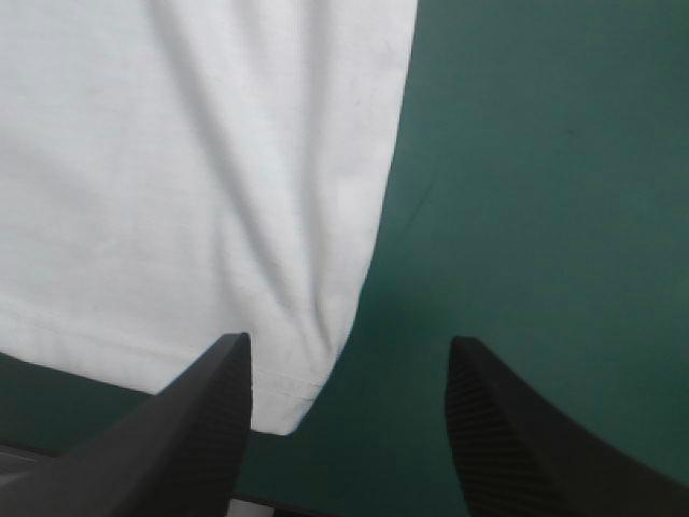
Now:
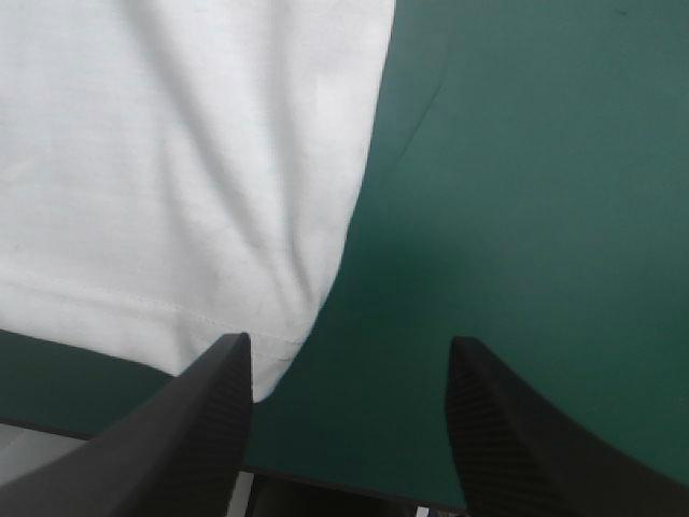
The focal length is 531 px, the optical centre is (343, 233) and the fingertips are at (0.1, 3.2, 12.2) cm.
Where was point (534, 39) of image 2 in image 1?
[504, 152]
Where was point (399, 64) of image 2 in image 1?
[401, 169]
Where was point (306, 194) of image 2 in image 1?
[328, 265]
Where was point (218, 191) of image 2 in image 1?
[258, 263]
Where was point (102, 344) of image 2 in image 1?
[158, 387]
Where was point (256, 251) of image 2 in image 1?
[287, 310]
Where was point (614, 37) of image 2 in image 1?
[568, 151]
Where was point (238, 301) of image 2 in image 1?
[271, 350]
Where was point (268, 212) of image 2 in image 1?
[297, 280]
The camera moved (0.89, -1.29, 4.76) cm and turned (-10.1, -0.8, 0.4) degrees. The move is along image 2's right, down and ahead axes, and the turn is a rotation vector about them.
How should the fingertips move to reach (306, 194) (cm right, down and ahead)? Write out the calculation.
Match in image 1: (328, 265)
Lens distortion: small
Corrected for the turn = (328, 265) rotated by (10.1, 0.8, -0.4) degrees = (335, 171)
Shift in x = 335 - 306 = 29 px
Pixels from centre = 335 - 343 = -8 px
Depth = (focal length * move right - pixels from centre * move ahead) / shift = (531 * 0.89 - (-8) * 4.76) / 29 = (472.59 - (-38.08)) / 29 = 510.67 / 29 = 17.6 cm
Right of the camera = (x - centre x) * depth / focal length = (306 - 343) * 17.6 / 531 = -1.2 cm
Down from the camera = (y - centre y) * depth / focal length = (194 - 233) * 17.6 / 531 = -1.3 cm
Offset = (right, down, depth) - fingertips = (-1.2, -1.3, 17.6) - (0.1, 3.2, 12.2) = (-1.3, -4.5, 5.4) cm
Between the fingers? no
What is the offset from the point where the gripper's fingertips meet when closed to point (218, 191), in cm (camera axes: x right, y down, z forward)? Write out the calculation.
Match in image 1: (258, 263)
Lens distortion: small
Corrected for the turn = (258, 263) rotated by (10.1, 0.8, -0.4) degrees = (265, 170)
Shift in x = 265 - 218 = 47 px
Pixels from centre = 265 - 343 = -78 px
Depth = (focal length * move right - pixels from centre * move ahead) / shift = (531 * 0.89 - (-78) * 4.76) / 47 = (472.59 - (-371.28)) / 47 = 843.87 / 47 = 18.0 cm
Right of the camera = (x - centre x) * depth / focal length = (218 - 343) * 18.0 / 531 = -4.2 cm
Down from the camera = (y - centre y) * depth / focal length = (191 - 233) * 18.0 / 531 = -1.4 cm
Offset = (right, down, depth) - fingertips = (-4.2, -1.4, 18.0) - (0.1, 3.2, 12.2) = (-4.3, -4.6, 5.8) cm
Between the fingers? no
